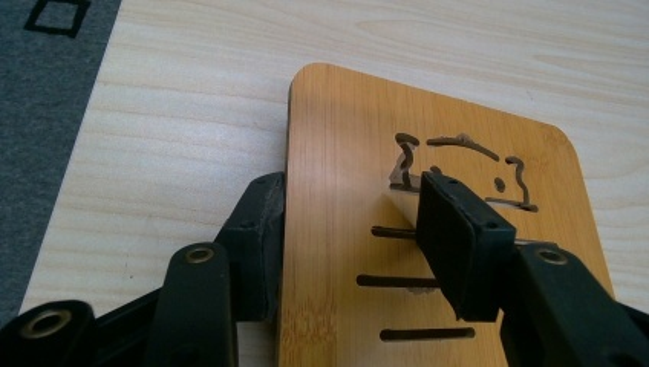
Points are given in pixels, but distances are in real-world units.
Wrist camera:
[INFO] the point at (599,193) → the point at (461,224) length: 13.1 centimetres
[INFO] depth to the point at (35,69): 74.1 centimetres
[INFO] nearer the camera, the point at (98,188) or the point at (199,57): the point at (98,188)
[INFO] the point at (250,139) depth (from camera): 13.1 centimetres
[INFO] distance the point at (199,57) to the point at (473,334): 14.1 centimetres
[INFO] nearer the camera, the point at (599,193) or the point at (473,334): the point at (473,334)
